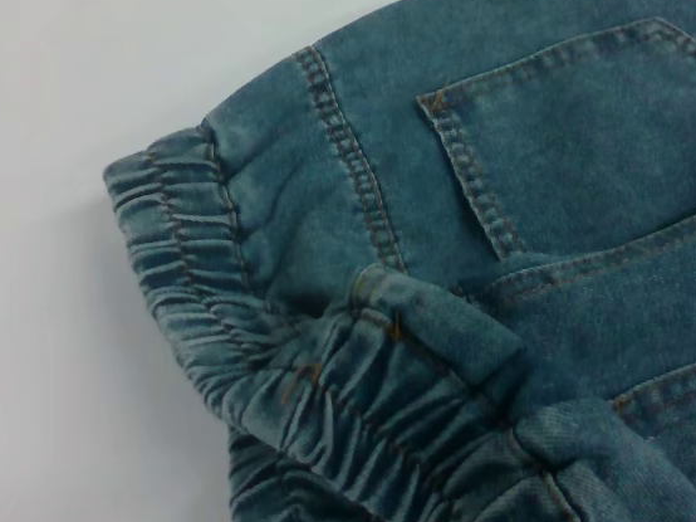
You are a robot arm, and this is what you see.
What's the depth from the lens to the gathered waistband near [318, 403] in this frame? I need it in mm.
235 millimeters
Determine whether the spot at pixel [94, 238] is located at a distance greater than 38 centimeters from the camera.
no
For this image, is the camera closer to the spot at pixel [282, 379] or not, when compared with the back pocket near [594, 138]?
yes
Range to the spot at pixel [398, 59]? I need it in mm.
313 millimeters
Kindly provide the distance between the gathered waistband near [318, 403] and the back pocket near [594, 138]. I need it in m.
0.156 meters
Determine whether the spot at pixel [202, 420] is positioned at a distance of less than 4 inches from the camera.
no
